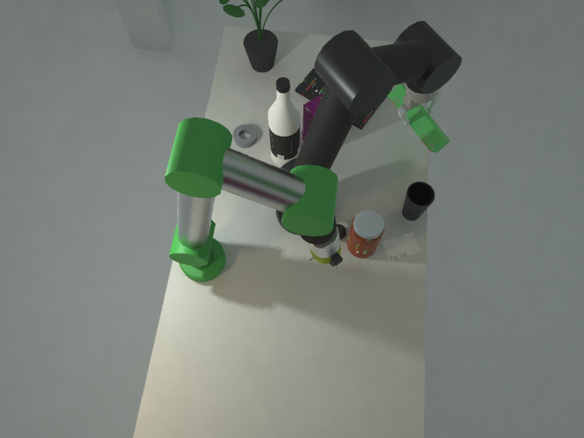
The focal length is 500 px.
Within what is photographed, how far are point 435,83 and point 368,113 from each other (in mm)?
378

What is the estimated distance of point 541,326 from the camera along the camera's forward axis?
2.017m

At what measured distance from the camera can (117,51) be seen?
2.583 m

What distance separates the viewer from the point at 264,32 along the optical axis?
4.602 ft

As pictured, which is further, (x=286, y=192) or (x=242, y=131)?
(x=242, y=131)

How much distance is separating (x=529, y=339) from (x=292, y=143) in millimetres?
1397

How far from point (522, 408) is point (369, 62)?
163.8 centimetres

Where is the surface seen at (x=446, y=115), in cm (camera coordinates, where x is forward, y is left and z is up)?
(242.4, -75.2, 50.7)

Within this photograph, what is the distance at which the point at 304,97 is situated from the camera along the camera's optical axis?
1420mm

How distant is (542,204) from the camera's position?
2.232 meters

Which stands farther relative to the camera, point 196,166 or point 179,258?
point 179,258

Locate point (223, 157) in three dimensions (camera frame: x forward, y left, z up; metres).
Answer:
(0.736, 0.100, 0.090)

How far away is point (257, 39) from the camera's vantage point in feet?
4.570

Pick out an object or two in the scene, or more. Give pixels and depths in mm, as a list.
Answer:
- cup (419, 197): 1246 mm
- bottle (283, 125): 1156 mm
- jar (365, 233): 1105 mm

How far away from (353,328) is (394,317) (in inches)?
3.95

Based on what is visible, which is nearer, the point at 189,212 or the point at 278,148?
the point at 189,212

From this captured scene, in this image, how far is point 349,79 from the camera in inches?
32.57

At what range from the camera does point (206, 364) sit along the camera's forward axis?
3.716ft
